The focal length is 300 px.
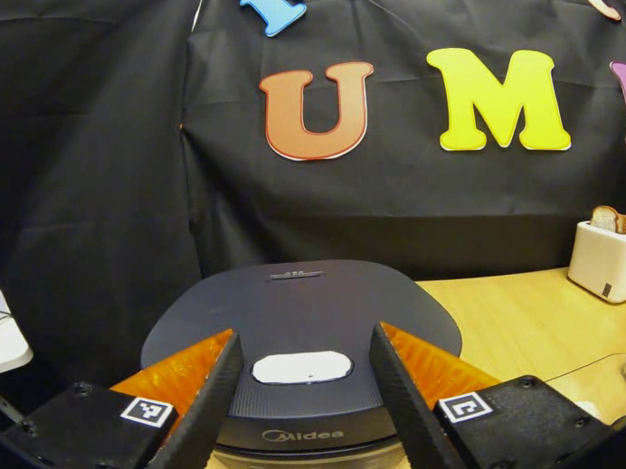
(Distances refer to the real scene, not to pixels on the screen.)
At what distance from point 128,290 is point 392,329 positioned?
79.6 centimetres

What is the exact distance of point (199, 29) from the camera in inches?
27.54

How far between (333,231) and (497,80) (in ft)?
1.856

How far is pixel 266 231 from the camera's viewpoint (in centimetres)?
74.1

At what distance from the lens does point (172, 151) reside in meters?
0.755

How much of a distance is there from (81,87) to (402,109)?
0.860 m

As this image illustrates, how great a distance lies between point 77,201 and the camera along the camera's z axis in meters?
0.568

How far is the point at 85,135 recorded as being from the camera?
55.2 centimetres

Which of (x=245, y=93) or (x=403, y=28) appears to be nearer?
(x=403, y=28)

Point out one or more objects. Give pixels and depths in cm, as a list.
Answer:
- pale oval button [302, 368]: 14.6 cm

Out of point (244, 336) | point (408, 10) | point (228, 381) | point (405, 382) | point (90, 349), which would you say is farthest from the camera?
point (90, 349)

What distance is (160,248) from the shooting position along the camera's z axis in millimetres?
759

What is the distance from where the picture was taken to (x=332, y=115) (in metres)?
0.628

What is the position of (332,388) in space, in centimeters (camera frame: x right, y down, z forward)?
(1.0, 9.0, 12.9)

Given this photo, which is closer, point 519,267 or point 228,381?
point 228,381

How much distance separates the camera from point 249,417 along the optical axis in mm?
110

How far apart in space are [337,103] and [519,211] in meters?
0.508

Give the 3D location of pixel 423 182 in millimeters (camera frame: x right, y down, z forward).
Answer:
(241, -126, 584)
